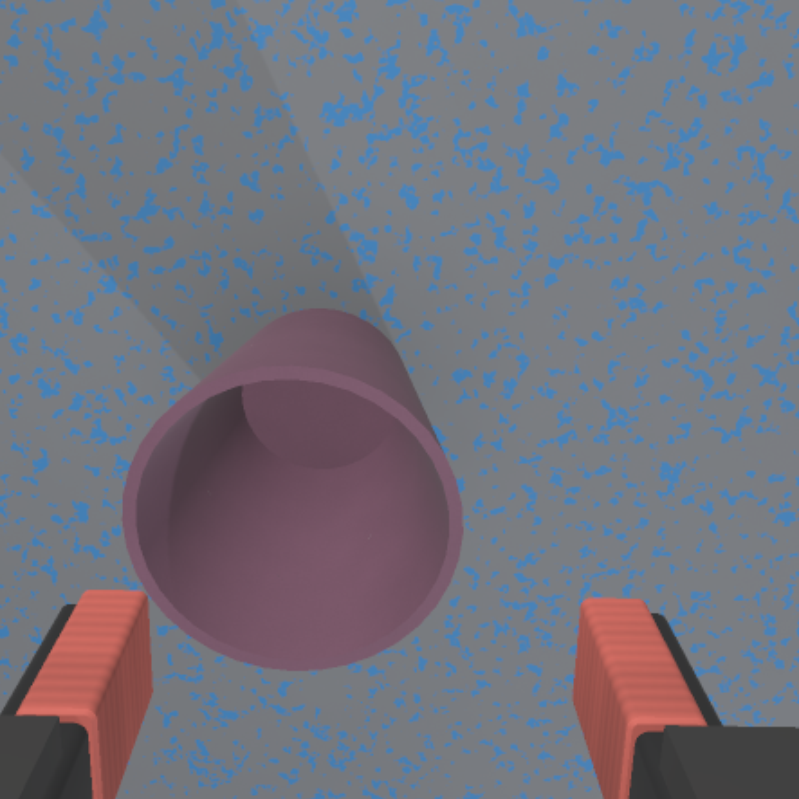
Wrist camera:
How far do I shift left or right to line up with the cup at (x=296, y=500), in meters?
Best guess: 0.021 meters left.
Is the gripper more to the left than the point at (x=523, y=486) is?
Yes
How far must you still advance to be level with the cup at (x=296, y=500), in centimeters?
Around 13.6 centimeters to go.
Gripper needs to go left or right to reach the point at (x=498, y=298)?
right
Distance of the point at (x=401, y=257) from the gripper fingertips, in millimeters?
The fingertips are 157 millimeters from the point at (x=401, y=257).
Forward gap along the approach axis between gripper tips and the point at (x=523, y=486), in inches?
Estimated 6.1 inches.
